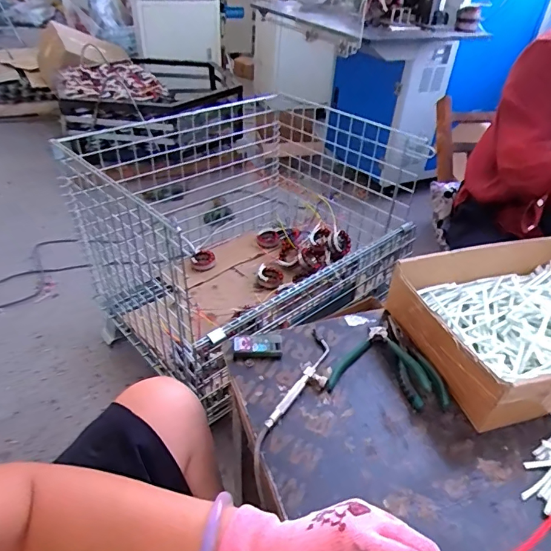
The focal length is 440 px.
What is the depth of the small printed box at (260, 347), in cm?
61.1
